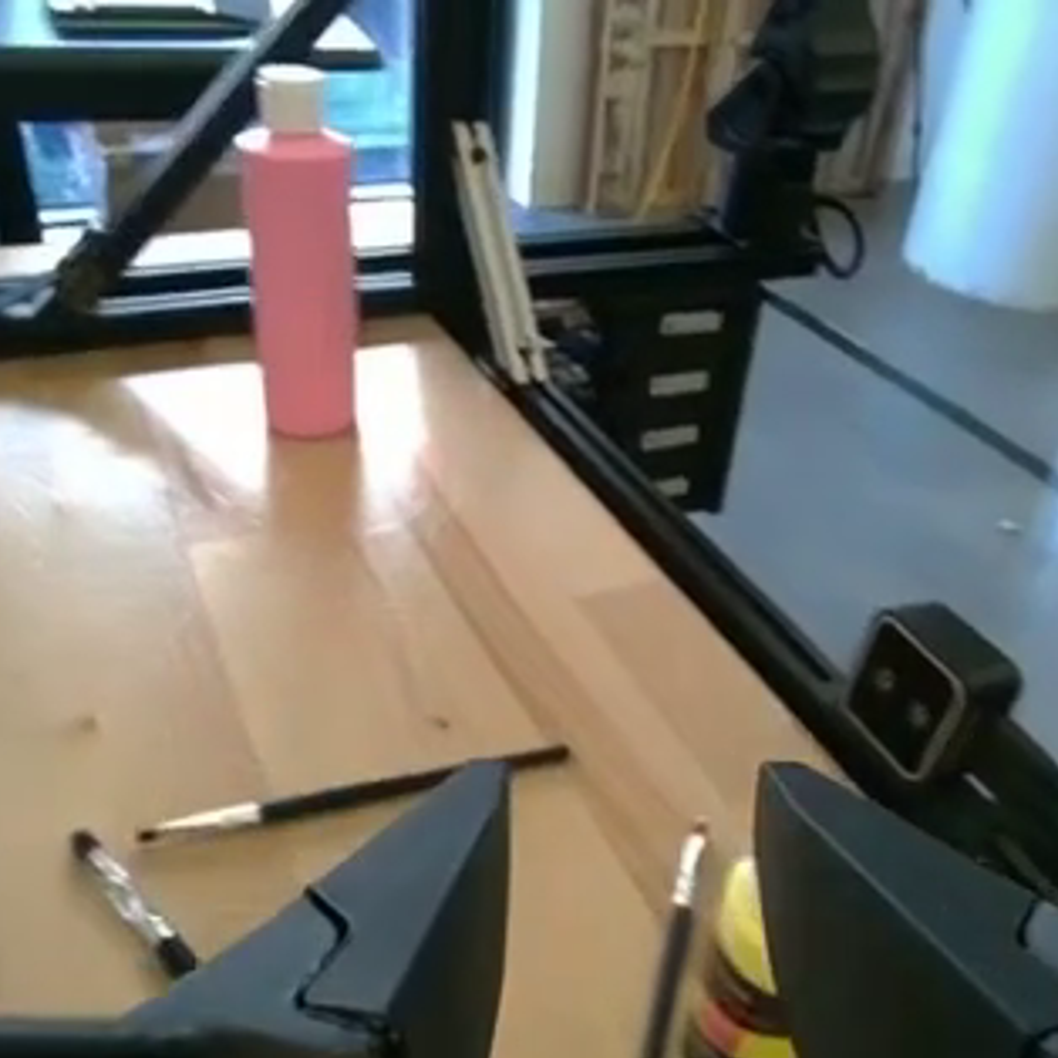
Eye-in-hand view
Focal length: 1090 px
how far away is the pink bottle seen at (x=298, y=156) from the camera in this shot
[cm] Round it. 46
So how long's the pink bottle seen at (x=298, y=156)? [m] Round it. 0.17
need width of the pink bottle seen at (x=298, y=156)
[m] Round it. 0.04
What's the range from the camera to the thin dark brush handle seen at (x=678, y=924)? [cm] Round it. 32
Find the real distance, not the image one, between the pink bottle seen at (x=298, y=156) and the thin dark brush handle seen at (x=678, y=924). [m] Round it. 0.35
